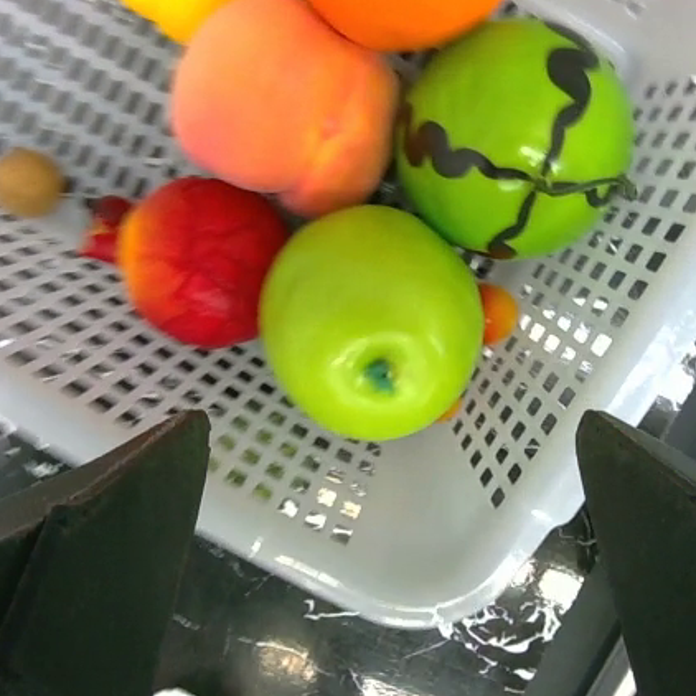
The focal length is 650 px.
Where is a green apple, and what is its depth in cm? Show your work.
Position in the image: (371, 317)
Opposite edges: (290, 242), (452, 404)
Span in pixels = √((452 - 290)² + (404 - 242)²) = 229 px
Actual span ≈ 7.6 cm
Distance from the camera = focal length · actual span / span in pixels = 650 · 7.6 / 229 = 21.6 cm
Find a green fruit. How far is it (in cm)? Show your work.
Position in the image: (515, 136)
Opposite edges: (430, 224), (597, 57)
Span in pixels = √((597 - 430)² + (224 - 57)²) = 236 px
Actual span ≈ 7.3 cm
Distance from the camera = focal length · actual span / span in pixels = 650 · 7.3 / 236 = 20.1 cm
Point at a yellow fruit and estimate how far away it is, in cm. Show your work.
Position in the image: (27, 182)
Opposite edges: (26, 149), (26, 216)
Span in pixels = 216 - 149 = 67 px
Actual span ≈ 2.8 cm
Distance from the camera = focal length · actual span / span in pixels = 650 · 2.8 / 67 = 27.2 cm
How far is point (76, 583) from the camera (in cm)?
8.9
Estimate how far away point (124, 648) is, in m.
0.104
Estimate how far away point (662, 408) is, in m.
0.306
